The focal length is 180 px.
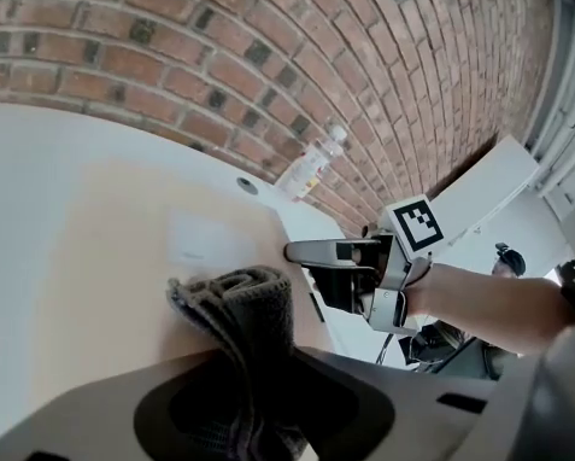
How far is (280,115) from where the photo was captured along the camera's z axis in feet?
1.309

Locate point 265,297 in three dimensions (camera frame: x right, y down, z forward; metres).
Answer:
(-0.009, 0.027, 0.071)

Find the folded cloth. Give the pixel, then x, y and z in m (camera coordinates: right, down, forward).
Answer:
(239, 311), at (-0.019, 0.032, 0.066)

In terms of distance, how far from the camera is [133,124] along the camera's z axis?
26.5 cm

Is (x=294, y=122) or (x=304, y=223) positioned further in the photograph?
(x=304, y=223)

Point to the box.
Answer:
(203, 238)

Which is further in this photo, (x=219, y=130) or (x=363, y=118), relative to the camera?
(x=363, y=118)

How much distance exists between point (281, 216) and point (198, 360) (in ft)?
1.258

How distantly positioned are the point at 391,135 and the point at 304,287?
63.4 cm

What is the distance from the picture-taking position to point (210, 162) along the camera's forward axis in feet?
1.217

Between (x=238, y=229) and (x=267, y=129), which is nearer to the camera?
(x=238, y=229)

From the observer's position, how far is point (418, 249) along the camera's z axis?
0.588ft

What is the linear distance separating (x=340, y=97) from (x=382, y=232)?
394 mm

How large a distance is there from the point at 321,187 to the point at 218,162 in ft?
1.244

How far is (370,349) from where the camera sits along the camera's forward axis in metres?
0.357

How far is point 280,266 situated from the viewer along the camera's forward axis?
0.652ft

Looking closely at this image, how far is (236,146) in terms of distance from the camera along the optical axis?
0.416 m

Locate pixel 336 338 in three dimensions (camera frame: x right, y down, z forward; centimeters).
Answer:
(9.4, 18.9, 28.9)

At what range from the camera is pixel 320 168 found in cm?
44.3
